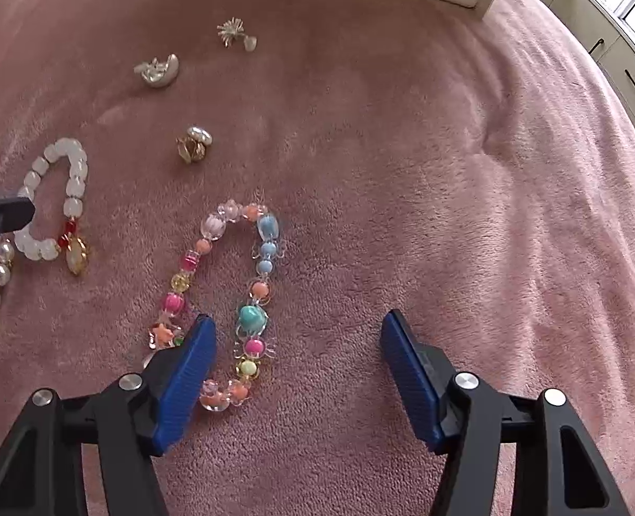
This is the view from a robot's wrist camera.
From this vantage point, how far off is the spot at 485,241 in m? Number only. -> 0.141
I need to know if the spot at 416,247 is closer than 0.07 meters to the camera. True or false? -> False.
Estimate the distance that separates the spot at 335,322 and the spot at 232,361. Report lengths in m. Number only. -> 0.043
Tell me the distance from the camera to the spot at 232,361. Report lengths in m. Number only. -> 0.118
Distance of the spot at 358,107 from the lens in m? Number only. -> 0.163
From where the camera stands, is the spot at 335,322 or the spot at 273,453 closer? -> spot at 273,453
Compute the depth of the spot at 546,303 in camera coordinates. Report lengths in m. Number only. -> 0.128
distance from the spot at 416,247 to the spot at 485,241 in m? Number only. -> 0.037
